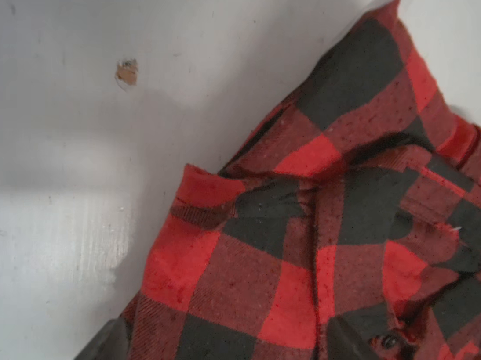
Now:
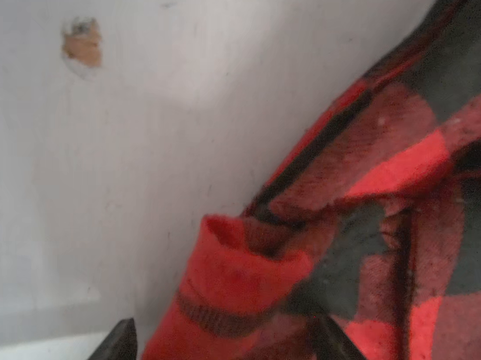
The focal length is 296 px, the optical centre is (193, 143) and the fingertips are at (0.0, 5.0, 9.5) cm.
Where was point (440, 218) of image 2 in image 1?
[331, 191]
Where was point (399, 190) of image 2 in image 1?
[310, 176]
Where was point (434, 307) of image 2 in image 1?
[332, 252]
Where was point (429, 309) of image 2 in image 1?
[329, 253]
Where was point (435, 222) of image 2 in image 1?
[328, 193]
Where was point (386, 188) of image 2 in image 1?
[301, 173]
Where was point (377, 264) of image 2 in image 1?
[298, 225]
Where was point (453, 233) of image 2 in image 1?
[339, 201]
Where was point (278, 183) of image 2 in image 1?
[233, 158]
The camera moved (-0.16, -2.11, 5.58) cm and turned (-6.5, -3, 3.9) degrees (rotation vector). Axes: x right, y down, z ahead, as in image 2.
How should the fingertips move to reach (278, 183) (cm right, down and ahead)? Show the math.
Same point in image 1: (233, 158)
Lens distortion: small
Corrected for the turn = (233, 158) rotated by (6.5, 3, -3.9) degrees = (249, 121)
Disparity in y = 121 - 183 = -62 px
Pixels from centre = 121 - 143 = -22 px
Depth = (focal length × move down - pixels from centre × move ahead) / disparity = (296 × (-2.11) - (-22) × 5.58) / (-62) = (-624.56 - (-122.76)) / (-62) = -501.8 / (-62) = 8.1 cm
Right of the camera = (x - centre x) × depth / focal length = (278 - 193) × 8.1 / 296 = 2.3 cm
Down from the camera = (y - centre y) × depth / focal length = (183 - 143) × 8.1 / 296 = 1.1 cm
From the fingertips = (right, down, depth) - fingertips = (2.3, 1.1, 8.1) - (0.0, 5.0, 9.5) = (2.3, -3.9, -1.4) cm
Between the fingers? no
